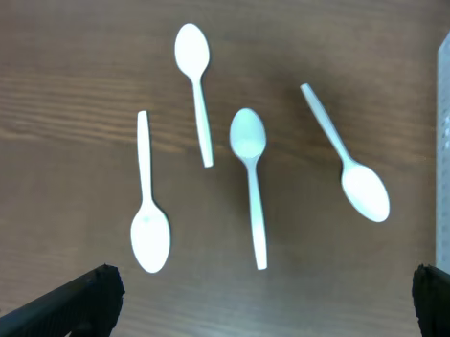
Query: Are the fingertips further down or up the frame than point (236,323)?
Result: up
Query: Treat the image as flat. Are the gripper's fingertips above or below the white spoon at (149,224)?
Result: below
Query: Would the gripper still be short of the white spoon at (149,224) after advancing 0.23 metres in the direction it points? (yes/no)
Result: no
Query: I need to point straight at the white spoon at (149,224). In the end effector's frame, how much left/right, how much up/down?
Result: left by 4.4 inches, then down by 4.3 inches
